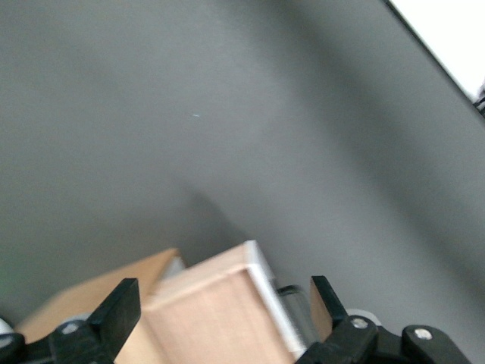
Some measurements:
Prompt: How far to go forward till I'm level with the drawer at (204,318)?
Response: 0.296 m

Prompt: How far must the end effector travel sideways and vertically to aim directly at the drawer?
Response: Left by 0.056 m, then down by 0.181 m

